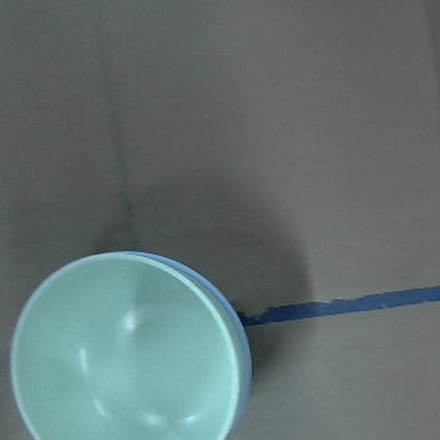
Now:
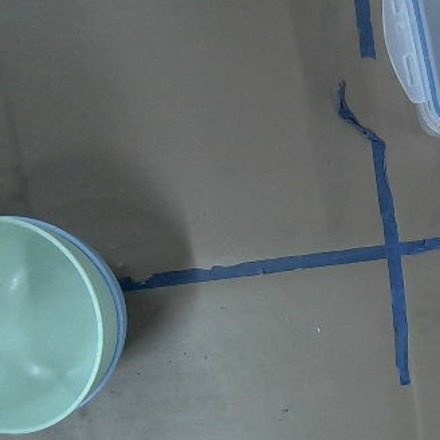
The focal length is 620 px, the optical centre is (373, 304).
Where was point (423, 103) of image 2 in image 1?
out of view
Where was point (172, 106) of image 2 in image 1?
[293, 124]
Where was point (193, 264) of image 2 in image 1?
[312, 298]
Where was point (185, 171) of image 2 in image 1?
[306, 195]
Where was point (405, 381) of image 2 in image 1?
out of view
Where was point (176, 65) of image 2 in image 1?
[298, 78]
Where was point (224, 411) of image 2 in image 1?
out of view
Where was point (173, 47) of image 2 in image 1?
[295, 59]
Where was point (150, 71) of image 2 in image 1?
[270, 86]
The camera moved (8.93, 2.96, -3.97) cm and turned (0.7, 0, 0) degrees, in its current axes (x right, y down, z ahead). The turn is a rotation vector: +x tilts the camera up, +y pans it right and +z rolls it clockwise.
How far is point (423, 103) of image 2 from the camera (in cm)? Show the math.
In image 1: out of view, so can't triangulate
Depth ~ 37.3 cm
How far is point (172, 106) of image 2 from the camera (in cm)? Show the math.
In image 1: (293, 124)
Lens distortion: small
Corrected for the turn = (293, 124) rotated by (-0.7, 0, 0) degrees = (293, 132)
Disparity in x = 293 - 172 = 121 px
Pixels from centre = 293 - 373 = -80 px
Depth = (focal length * move right - pixels from centre * move ahead) / disparity = (620 * 8.93 - (-80) * (-3.97)) / 121 = (5536.6 - 317.6) / 121 = 5219 / 121 = 43.1 cm
